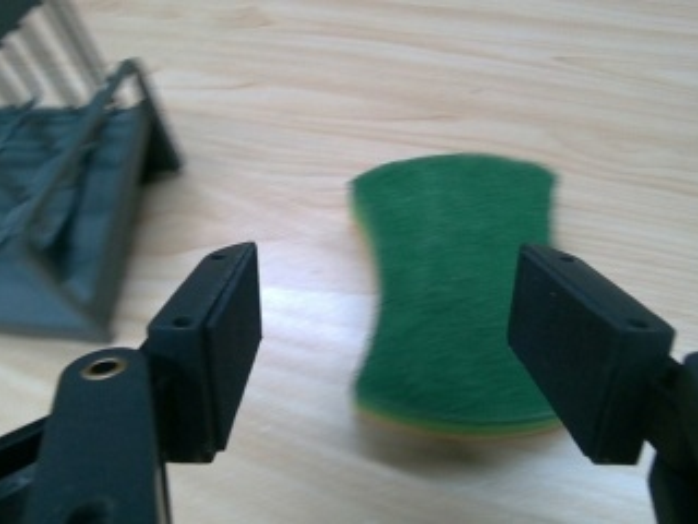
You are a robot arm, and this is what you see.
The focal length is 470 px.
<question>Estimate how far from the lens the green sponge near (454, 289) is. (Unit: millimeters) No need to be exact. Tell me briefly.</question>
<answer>Its depth is about 148 mm.</answer>
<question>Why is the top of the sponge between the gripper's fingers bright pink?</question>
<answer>The top of the sponge is green, not pink.</answer>
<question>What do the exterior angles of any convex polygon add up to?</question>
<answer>360 degrees</answer>
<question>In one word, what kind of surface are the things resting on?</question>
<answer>Table</answer>
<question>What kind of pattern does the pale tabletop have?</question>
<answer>Light wood grain</answer>
